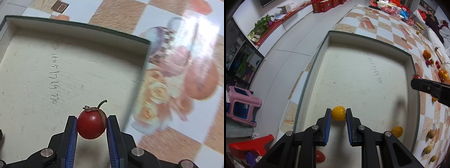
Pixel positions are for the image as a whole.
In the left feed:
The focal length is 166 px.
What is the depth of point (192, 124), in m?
0.143
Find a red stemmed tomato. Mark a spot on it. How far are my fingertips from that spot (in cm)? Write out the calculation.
Where the fingertips would meet: at (92, 125), depth ~ 12.9 cm
Red stemmed tomato: at (91, 124), depth ~ 11.0 cm
Ahead = object depth - fingertip depth = 11.0 - 12.9 = -1.9 cm
Right of the fingertips ~ -0.1 cm
Down from the fingertips ~ -0.6 cm
Total distance = sqrt(ahead**2 + right**2 + down**2) = sqrt((-1.9)**2 + (-0.1)**2 + (-0.6)**2) = 2.0 cm
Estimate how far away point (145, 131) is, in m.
0.156
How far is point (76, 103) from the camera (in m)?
0.180
